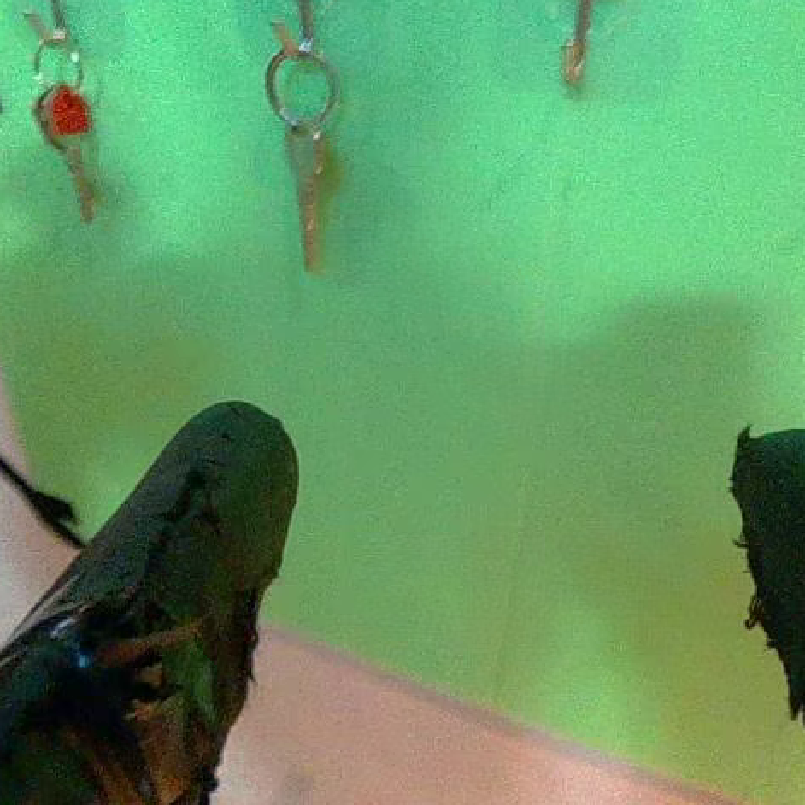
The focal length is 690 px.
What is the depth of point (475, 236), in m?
0.24
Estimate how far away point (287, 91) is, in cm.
23.6
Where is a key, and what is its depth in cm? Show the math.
Position in the image: (305, 139)
Endpoints: (306, 127), (306, 269)
Apparent span = 269 - 127 = 142 px
Real span ≈ 5.2 cm
Distance = focal length × real span / apparent span = 690 × 5.2 / 142 = 25.3 cm
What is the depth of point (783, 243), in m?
0.20
